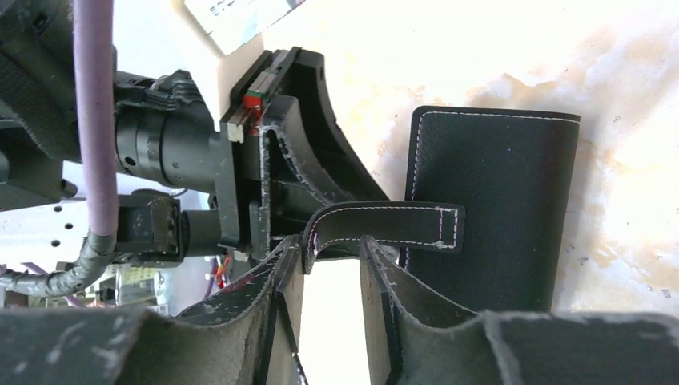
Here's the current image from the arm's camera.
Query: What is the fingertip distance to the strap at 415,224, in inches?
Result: 1.6
